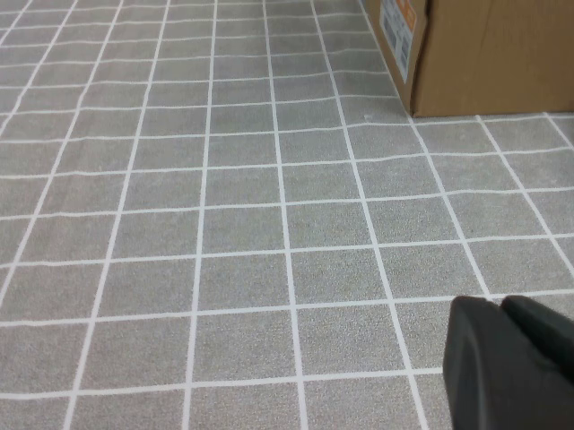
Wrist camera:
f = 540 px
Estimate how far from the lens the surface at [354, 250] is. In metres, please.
0.300 m.
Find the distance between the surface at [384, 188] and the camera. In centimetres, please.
33.8 cm.
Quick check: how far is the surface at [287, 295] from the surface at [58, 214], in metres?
0.150 m.
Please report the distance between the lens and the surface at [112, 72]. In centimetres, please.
45.4 cm.
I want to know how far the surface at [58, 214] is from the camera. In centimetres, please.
32.6 cm.
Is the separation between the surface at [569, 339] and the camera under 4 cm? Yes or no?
No.
